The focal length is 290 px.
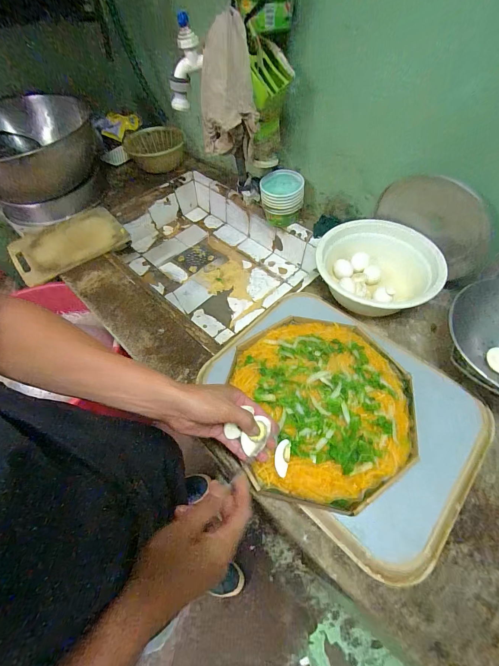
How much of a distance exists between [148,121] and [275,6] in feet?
2.071

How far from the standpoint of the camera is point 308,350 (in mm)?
512

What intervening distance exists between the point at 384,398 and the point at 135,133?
1.125 metres

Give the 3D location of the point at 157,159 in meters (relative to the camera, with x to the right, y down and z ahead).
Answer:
(-0.297, -0.562, 0.936)

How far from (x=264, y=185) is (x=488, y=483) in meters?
0.788

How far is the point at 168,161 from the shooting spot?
0.956 m

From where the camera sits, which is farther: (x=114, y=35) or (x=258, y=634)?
(x=258, y=634)

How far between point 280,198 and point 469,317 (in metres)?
0.509

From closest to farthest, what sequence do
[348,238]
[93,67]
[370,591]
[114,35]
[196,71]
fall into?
[370,591]
[196,71]
[348,238]
[114,35]
[93,67]

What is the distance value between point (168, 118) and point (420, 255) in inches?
34.10

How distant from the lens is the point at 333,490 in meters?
0.406

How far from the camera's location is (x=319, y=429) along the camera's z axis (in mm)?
442

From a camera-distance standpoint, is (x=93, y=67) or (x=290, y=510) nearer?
(x=290, y=510)

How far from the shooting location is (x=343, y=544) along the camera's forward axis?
1.339 ft

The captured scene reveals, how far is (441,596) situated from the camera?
1.235 ft

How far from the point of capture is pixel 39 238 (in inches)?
31.61

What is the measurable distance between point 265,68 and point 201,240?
484 mm

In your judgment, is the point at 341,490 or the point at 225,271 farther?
the point at 225,271

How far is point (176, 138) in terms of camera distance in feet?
3.240

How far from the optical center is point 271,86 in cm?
56.8

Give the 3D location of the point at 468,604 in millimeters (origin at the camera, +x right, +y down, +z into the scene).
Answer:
(275, 339, 370)

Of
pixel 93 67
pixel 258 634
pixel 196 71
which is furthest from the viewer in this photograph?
pixel 258 634

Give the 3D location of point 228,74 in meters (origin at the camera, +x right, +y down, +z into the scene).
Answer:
(-0.037, -0.475, 0.525)
